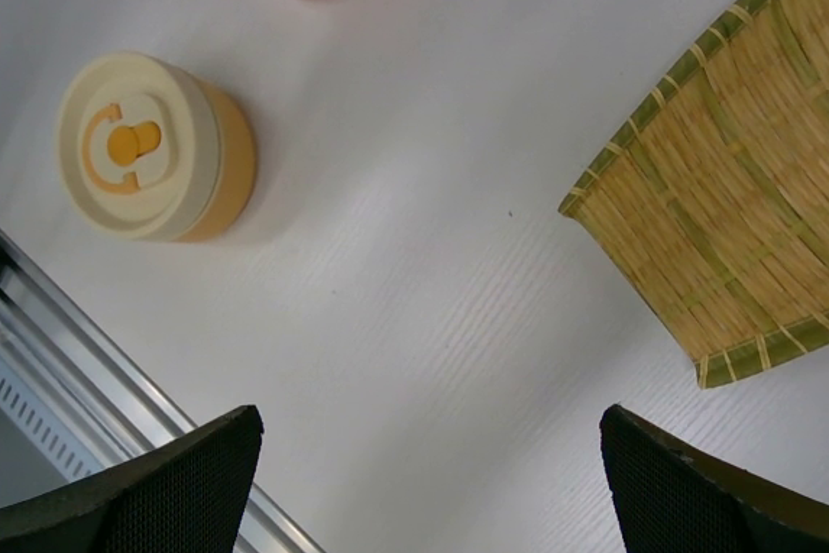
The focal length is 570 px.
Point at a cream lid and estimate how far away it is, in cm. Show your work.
Pixel: (138, 142)
Edges: (138, 54), (138, 238)
Span in pixels = 238 - 54 = 184 px
Real span ≈ 11.2 cm
Distance = focal length × real span / span in pixels = 570 × 11.2 / 184 = 34.7 cm
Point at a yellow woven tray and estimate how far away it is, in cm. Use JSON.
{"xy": [745, 197], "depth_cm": 29.5}
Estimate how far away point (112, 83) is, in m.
0.355
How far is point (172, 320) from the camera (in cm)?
43.6
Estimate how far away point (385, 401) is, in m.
0.386
